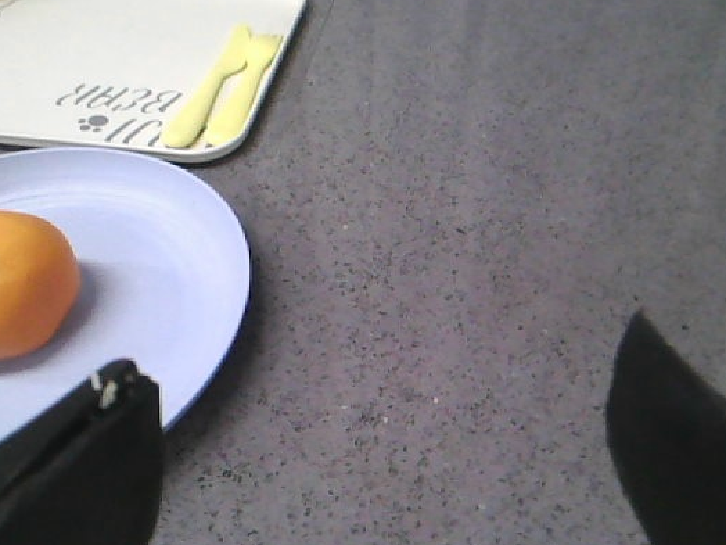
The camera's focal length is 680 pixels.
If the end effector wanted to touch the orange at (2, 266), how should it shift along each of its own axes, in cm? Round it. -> Shift 16 centimeters to the left, 6 centimeters down and 18 centimeters forward.
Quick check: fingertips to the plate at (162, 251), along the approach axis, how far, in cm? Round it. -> The plate at (162, 251): 25 centimeters.
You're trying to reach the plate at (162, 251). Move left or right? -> I'd say left.
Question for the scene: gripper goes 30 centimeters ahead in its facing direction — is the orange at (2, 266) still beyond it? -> No
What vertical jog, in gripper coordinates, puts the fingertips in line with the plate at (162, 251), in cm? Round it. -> The up/down offset of the plate at (162, 251) from the tool axis, in the end effector's frame, is 8 centimeters down.
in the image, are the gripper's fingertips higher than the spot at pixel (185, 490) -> Yes.
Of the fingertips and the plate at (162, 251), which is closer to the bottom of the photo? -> The fingertips are closer to the bottom edge than the plate at (162, 251).
